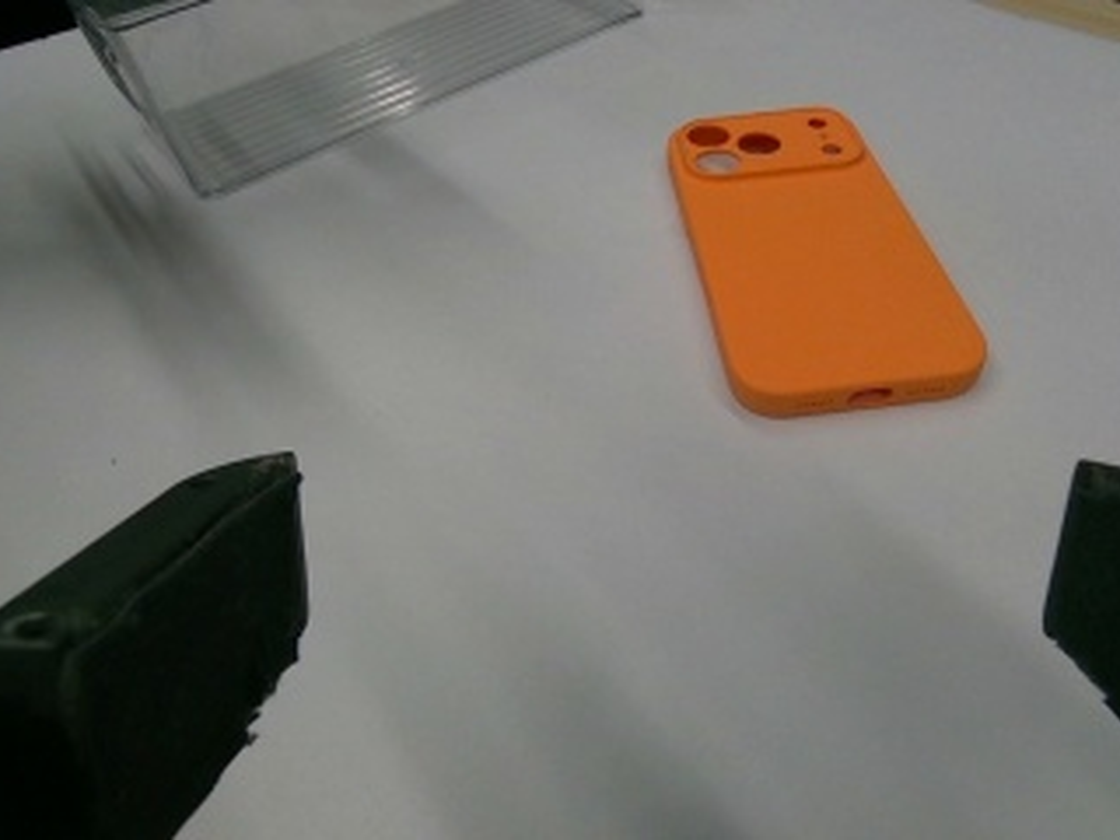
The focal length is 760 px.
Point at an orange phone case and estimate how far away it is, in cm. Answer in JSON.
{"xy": [841, 323], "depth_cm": 22.7}
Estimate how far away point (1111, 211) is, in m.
0.266
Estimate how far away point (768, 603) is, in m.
0.182
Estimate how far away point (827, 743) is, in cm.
16.0
